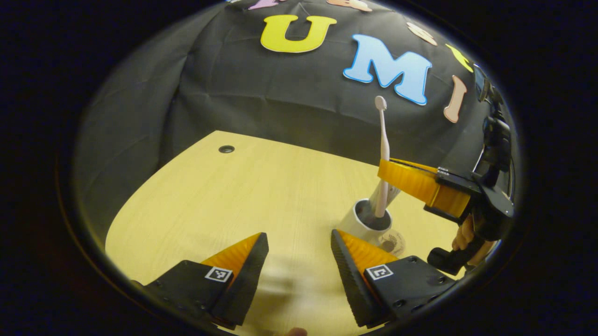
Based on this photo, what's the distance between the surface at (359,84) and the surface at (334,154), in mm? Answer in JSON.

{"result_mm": 370}

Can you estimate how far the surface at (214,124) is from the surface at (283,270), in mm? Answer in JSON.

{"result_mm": 740}

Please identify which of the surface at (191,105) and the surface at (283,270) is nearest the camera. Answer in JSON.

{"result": "surface at (283,270)"}

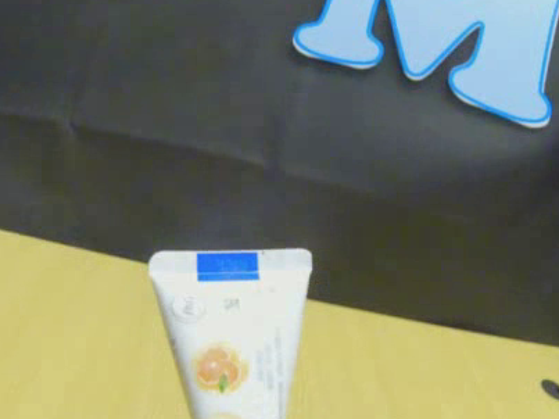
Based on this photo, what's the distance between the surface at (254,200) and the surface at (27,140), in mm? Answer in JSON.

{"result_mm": 360}

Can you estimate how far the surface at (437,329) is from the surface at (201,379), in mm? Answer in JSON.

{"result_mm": 697}

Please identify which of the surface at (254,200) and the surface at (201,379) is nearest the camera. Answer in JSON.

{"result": "surface at (201,379)"}

